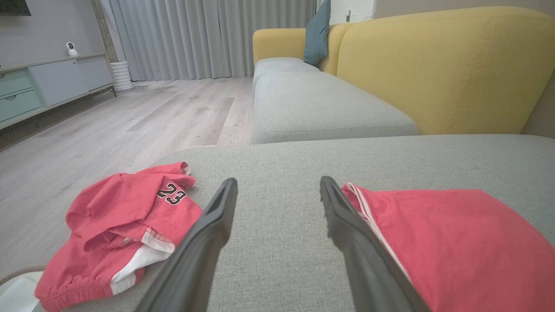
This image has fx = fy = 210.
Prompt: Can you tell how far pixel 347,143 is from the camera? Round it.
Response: approximately 49 centimetres

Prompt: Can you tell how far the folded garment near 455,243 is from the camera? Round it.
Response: approximately 21 centimetres

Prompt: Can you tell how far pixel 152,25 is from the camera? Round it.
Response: approximately 312 centimetres

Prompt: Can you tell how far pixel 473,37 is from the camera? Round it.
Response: approximately 56 centimetres

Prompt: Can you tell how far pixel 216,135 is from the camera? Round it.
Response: approximately 147 centimetres

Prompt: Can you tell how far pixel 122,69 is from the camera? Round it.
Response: approximately 276 centimetres

